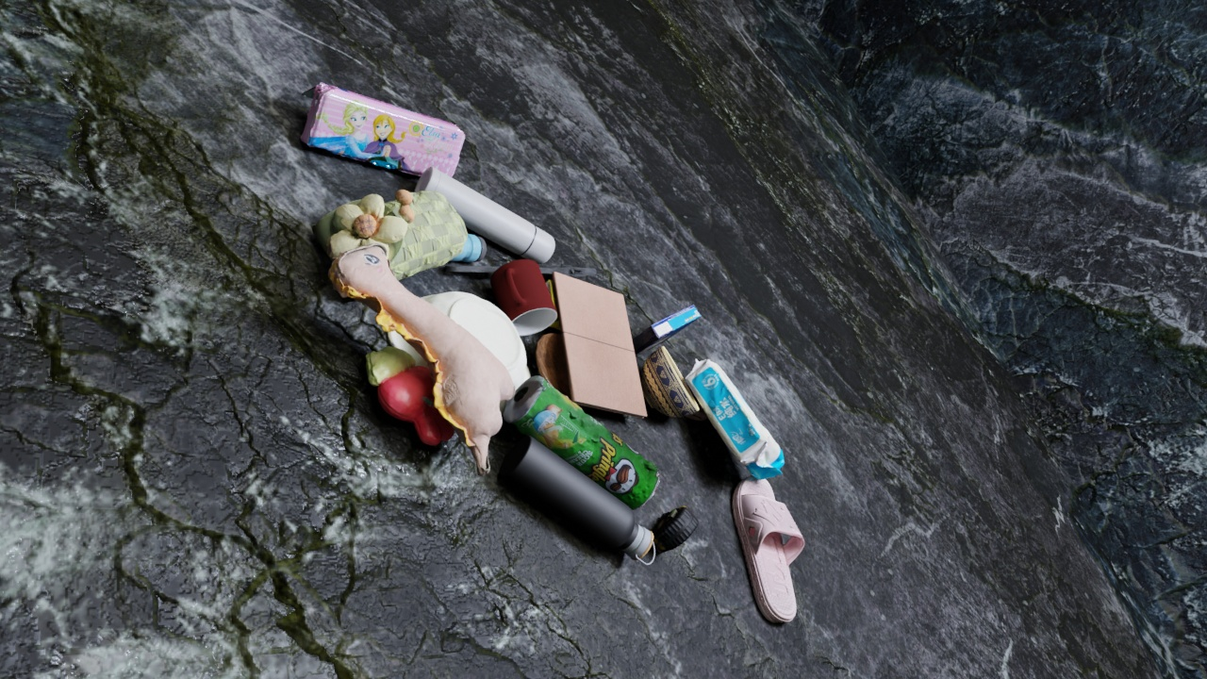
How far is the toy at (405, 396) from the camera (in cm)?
99.8
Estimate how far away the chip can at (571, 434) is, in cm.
111.0
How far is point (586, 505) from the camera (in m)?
1.05
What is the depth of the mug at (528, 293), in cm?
119.8
